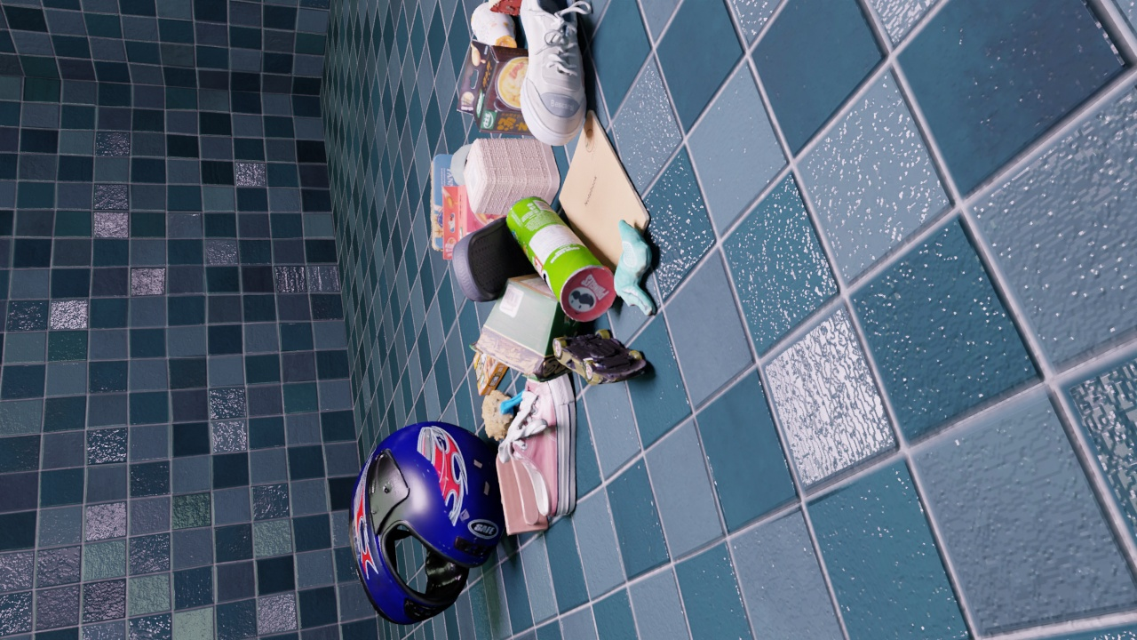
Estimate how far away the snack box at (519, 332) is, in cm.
105.5
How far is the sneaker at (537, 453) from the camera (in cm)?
113.1
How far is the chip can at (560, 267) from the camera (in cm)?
103.6
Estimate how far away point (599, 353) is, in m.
0.934
